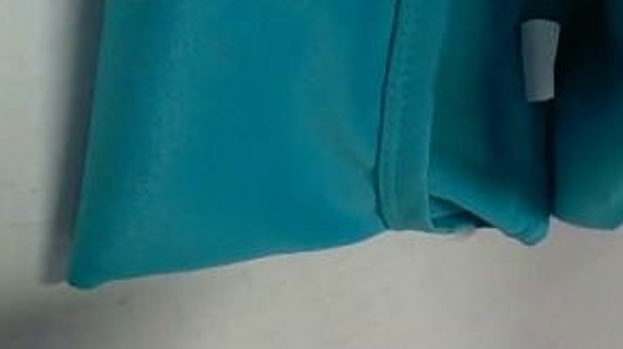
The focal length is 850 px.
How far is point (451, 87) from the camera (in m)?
0.252
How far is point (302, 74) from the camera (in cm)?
19.9
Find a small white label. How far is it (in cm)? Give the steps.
Location: (540, 31)
Endpoints: (540, 20), (540, 102)
Size in pixels = 102 - 20 = 82 px
Actual size ≈ 2.6 cm
Distance = focal length × actual size / size in pixels = 850 × 2.6 / 82 = 27.0 cm
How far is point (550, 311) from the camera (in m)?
0.433
